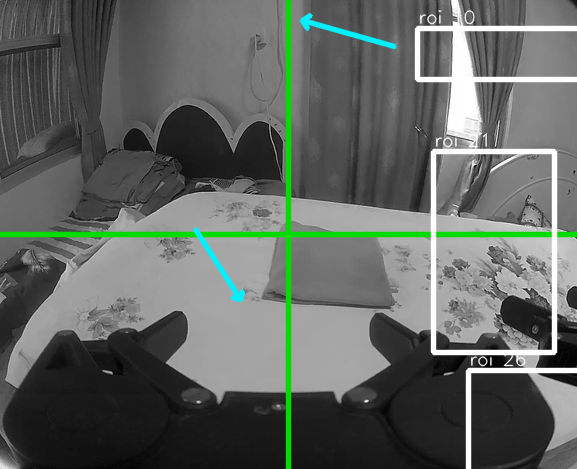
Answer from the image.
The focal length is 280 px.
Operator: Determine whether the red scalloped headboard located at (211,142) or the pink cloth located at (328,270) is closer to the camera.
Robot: pink cloth
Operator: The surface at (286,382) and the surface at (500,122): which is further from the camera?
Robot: surface at (500,122)
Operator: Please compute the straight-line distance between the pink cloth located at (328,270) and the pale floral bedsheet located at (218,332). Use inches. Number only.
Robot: 10.8
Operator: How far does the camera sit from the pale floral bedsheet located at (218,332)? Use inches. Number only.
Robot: 18.7
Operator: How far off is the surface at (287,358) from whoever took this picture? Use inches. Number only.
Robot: 17.0
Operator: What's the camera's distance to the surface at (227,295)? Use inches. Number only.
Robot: 22.0
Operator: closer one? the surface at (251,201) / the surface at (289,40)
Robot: surface at (251,201)
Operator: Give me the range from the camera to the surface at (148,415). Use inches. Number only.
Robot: 1.8
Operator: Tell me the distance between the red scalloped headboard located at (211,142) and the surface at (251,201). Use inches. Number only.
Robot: 43.8
